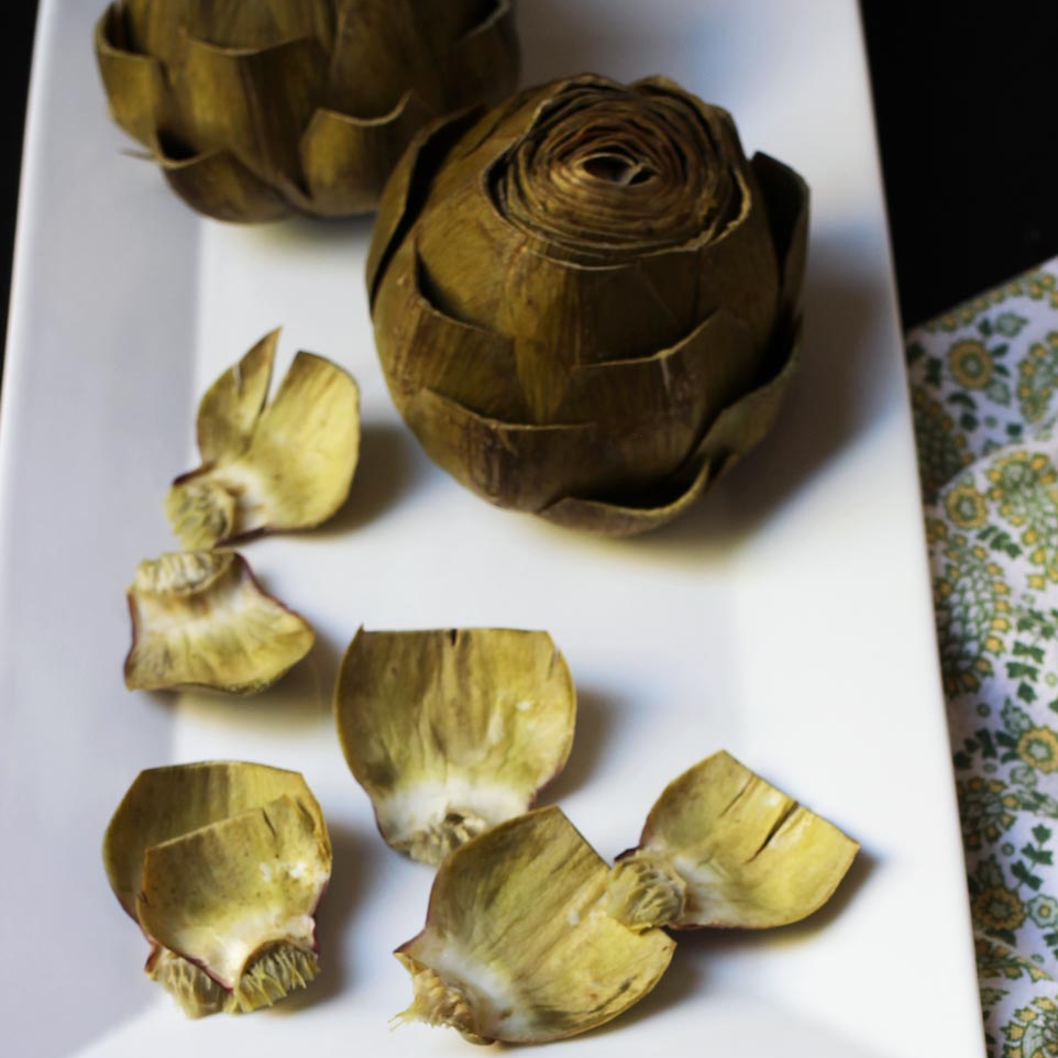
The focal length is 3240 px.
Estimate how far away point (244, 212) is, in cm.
68.4
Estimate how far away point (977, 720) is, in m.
0.663
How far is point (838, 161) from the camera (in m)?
0.703
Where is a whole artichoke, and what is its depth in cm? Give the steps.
Location: (591, 297)
Edges: (551, 518), (634, 83)
Size in pixels = √((634 − 551)² + (518 − 83)²) = 443 px
Actual size ≈ 8.7 cm
Depth = focal length × actual size ÷ size in pixels = 3240 × 8.7 ÷ 443 = 63.6 cm
